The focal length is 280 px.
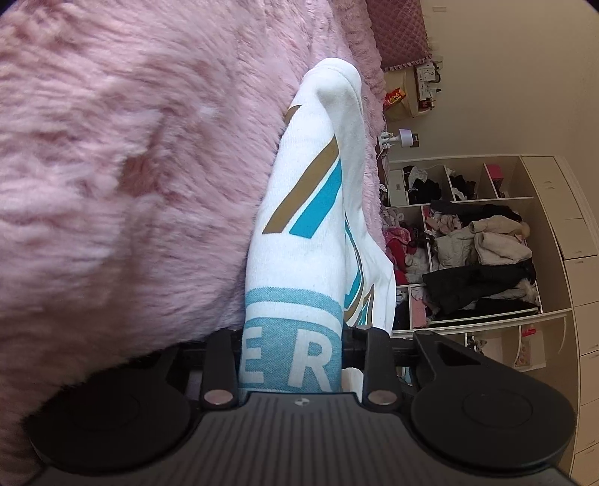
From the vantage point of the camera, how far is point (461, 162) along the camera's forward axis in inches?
101.59

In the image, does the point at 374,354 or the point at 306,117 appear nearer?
the point at 374,354

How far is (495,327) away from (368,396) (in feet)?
7.488

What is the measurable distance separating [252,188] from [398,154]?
9.624ft

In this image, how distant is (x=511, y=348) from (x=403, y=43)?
7.909 feet

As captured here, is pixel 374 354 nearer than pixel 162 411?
No

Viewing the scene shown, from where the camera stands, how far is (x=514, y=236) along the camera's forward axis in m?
2.045

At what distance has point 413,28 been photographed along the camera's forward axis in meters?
1.283

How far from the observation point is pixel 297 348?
84 millimetres

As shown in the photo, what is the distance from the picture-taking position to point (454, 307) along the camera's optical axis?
187.8 cm

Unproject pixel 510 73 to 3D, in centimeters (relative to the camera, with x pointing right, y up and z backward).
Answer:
(179.2, 150.5, -151.5)

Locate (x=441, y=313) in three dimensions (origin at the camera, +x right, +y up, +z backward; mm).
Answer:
(1110, -505, -1992)

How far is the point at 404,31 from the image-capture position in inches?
51.44

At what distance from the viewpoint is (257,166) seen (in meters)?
0.104

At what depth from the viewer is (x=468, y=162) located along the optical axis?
2.570 m

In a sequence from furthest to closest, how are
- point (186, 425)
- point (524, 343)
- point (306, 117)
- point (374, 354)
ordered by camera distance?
1. point (524, 343)
2. point (306, 117)
3. point (374, 354)
4. point (186, 425)

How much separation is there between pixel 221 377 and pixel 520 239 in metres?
2.806

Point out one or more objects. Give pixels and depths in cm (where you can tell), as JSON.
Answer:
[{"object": "white garment", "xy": [311, 209], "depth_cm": 10.5}, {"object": "fluffy pink blanket", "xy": [131, 168]}]
